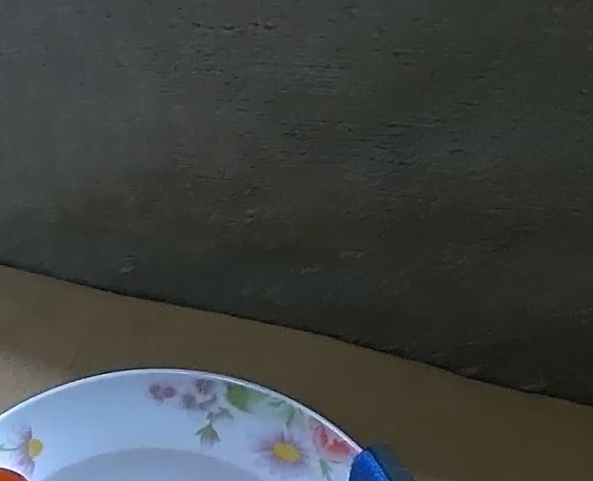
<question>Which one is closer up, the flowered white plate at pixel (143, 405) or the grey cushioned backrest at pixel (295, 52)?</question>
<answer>The grey cushioned backrest.</answer>
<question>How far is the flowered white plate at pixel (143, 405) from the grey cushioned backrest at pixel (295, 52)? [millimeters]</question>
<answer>~123 millimeters.</answer>
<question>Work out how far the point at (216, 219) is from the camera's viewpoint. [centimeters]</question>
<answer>~18.9 centimeters.</answer>
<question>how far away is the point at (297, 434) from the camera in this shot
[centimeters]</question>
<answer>~16.6 centimeters.</answer>
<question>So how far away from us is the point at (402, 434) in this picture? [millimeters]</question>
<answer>~194 millimeters.</answer>
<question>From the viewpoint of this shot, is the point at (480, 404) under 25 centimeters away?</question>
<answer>Yes.</answer>
